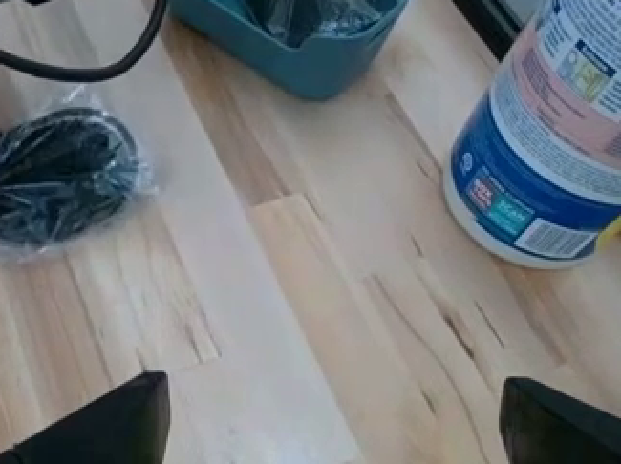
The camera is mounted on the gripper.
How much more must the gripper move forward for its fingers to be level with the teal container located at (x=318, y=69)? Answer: 29.7 centimeters
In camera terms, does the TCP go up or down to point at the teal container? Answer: Up
